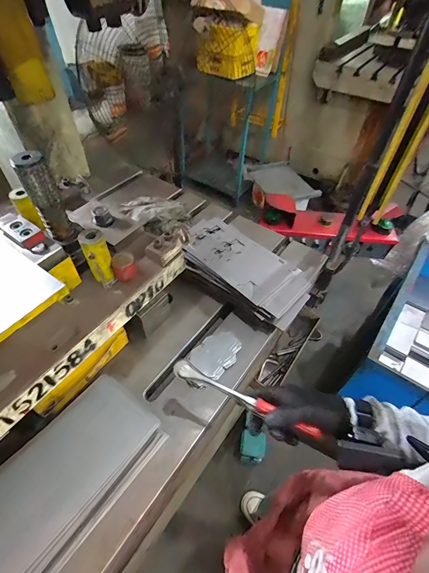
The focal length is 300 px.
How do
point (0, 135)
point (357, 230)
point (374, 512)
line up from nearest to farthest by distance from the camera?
1. point (374, 512)
2. point (0, 135)
3. point (357, 230)

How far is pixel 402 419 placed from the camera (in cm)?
39.2

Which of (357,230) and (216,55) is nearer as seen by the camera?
(357,230)

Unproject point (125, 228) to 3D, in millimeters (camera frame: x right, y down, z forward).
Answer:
(-182, -118, 617)

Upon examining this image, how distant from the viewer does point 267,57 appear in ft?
7.150

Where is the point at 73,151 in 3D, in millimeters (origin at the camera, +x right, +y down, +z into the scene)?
(-443, -426, 947)

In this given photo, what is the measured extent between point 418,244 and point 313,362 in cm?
89.2

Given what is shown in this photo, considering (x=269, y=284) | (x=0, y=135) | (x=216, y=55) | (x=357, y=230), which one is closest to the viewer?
(x=269, y=284)

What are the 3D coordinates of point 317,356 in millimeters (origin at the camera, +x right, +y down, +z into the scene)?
(648, 437, 1889)

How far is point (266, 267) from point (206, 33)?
2083 millimetres

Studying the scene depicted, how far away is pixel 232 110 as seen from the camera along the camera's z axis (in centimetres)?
239.4

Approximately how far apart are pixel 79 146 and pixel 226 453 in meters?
1.301

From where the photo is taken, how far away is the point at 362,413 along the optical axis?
40.4 centimetres

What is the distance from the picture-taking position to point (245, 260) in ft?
2.304

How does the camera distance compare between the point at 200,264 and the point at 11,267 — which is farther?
the point at 200,264

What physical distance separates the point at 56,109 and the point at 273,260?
74.1 cm

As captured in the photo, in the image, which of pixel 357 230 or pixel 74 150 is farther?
pixel 357 230

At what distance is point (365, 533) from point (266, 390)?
0.712ft

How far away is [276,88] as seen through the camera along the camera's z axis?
2361 millimetres

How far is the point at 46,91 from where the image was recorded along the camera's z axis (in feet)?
1.086

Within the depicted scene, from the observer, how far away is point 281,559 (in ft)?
1.327

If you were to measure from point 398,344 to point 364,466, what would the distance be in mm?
1169

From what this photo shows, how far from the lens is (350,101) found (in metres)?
2.308
